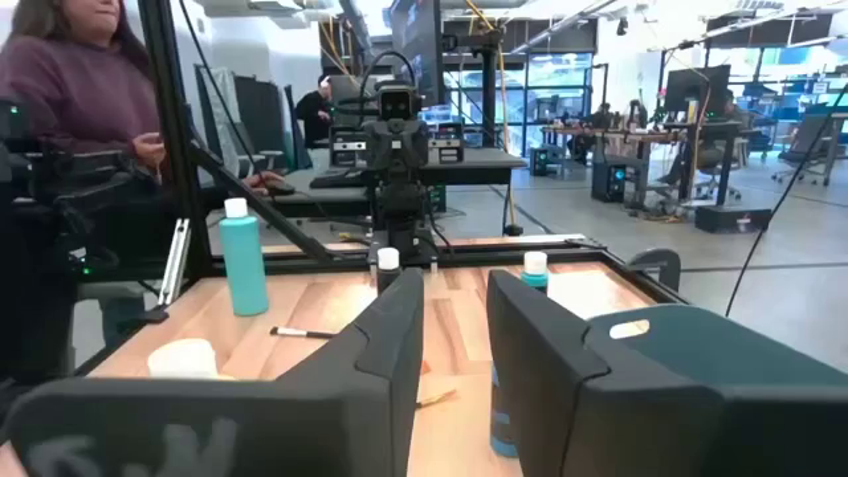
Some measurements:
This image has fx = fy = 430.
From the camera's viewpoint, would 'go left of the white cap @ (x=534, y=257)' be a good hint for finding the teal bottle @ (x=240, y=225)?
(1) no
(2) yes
(2)
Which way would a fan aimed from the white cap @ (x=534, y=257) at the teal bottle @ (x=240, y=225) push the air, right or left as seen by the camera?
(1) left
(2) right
(1)
